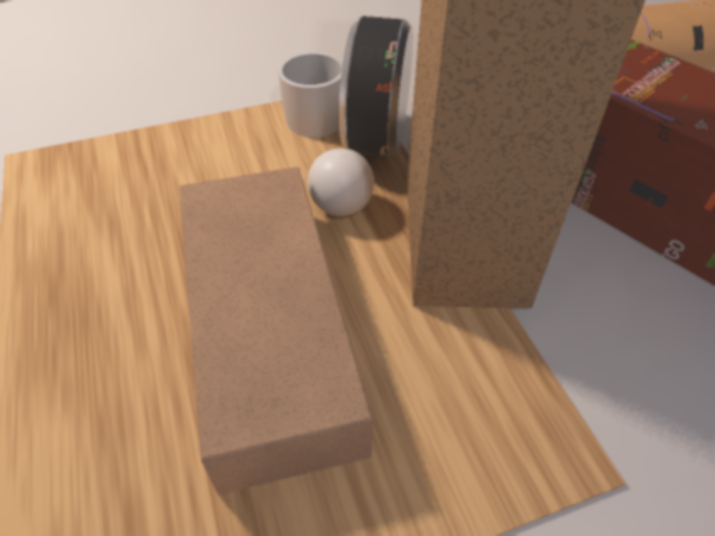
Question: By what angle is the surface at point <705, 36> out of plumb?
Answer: 43°.

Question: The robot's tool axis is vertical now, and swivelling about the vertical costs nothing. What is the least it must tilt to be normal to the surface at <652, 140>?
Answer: 90°.

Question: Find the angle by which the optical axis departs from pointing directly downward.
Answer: 41°.

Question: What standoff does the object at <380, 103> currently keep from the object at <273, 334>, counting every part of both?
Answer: 40 millimeters.

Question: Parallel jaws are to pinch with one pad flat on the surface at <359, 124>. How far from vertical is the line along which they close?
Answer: 88°.

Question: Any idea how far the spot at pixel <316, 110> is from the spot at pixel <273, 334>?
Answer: 192 millimeters.

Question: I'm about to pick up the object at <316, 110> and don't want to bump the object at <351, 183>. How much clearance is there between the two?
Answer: 52 millimeters.

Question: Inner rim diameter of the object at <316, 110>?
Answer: 40 millimeters.

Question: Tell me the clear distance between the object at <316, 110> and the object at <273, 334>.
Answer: 75 millimeters.

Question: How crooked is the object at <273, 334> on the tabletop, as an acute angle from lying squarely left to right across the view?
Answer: 76°.

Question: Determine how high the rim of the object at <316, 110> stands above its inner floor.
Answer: 34 millimeters.

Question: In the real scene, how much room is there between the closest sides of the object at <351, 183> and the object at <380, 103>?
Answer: 9 millimeters.

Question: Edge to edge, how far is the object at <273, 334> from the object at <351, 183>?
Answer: 4 millimeters.

